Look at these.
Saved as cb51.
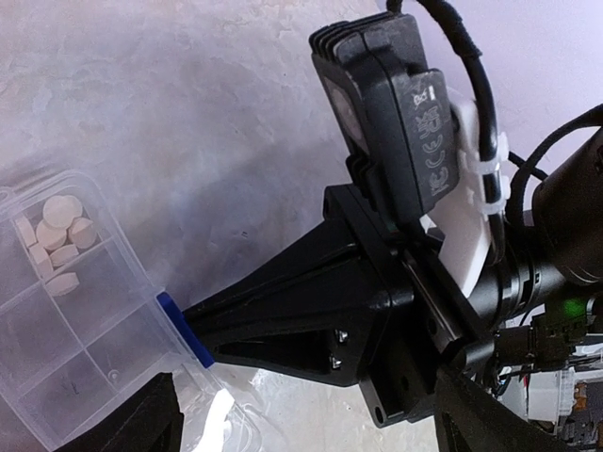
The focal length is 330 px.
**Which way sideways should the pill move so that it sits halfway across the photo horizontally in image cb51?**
Right.

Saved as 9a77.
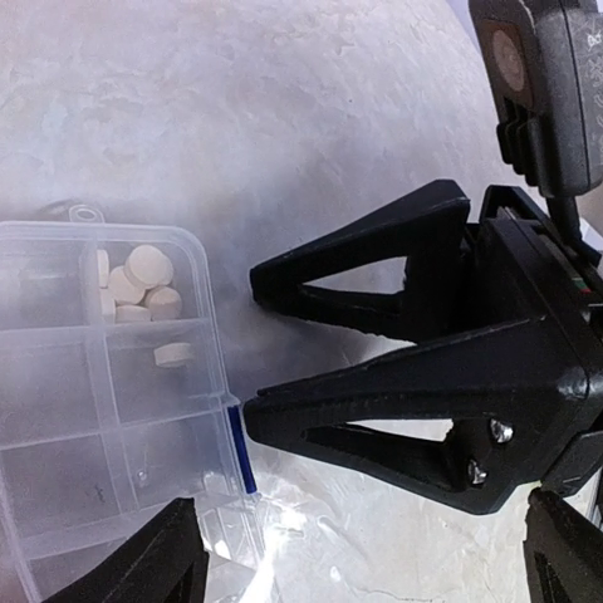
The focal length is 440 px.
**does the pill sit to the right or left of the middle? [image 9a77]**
Left.

